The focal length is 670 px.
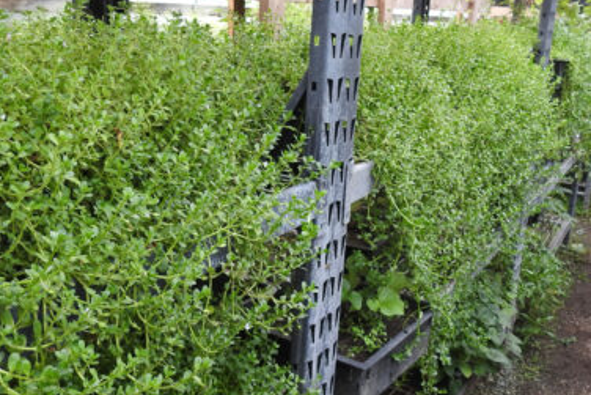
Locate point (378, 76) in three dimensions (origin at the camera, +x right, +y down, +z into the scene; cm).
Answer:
(26, -39, 212)

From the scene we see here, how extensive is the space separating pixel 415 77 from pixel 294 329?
103 centimetres

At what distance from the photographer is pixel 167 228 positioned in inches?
44.3

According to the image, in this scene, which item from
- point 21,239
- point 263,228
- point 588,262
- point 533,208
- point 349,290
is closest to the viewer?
point 21,239

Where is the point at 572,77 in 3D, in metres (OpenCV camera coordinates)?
(1.91, -0.82, 4.52)

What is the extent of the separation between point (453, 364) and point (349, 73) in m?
2.16

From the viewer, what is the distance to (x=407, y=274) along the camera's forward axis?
2388mm

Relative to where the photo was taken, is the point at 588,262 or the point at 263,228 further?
the point at 588,262

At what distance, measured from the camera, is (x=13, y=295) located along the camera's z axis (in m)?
0.83

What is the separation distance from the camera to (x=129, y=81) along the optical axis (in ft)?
4.49

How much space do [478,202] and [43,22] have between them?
1.52 meters

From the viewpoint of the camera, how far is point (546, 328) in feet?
15.4

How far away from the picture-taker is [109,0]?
2.10 meters

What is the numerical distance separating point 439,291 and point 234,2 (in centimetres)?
204

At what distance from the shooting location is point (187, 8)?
13.7 feet

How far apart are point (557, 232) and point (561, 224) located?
0.39 meters

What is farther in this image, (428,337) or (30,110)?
(428,337)

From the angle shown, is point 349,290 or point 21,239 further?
point 349,290

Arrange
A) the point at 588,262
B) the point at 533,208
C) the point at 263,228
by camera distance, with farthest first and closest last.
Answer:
the point at 588,262, the point at 533,208, the point at 263,228

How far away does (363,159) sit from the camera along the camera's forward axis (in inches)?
75.5

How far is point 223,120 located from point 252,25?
81 centimetres

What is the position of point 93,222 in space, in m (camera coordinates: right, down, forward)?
(-0.29, 0.04, 0.98)

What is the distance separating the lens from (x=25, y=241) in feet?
3.19
